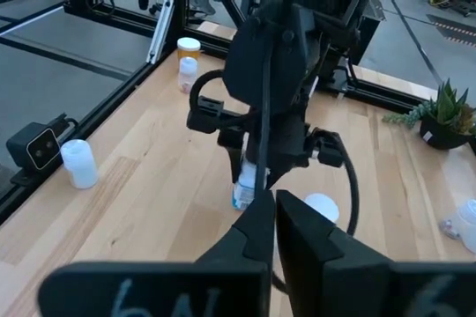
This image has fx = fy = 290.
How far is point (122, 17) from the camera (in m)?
0.718
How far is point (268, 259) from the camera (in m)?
0.061
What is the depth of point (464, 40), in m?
4.188
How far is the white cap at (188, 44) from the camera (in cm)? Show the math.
True size ≈ 4.6 cm
Opposite edges: (177, 44), (200, 44)
Apparent size = 200 - 177 = 23 px
Distance from the camera = focal length · true size / apparent size = 290 · 4.6 / 23 = 58.0 cm
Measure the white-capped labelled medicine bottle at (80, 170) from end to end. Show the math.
True size ≈ 6.6 cm
Opposite edges: (72, 140), (86, 188)
Apparent size = √((86 - 72)² + (188 - 140)²) = 50 px
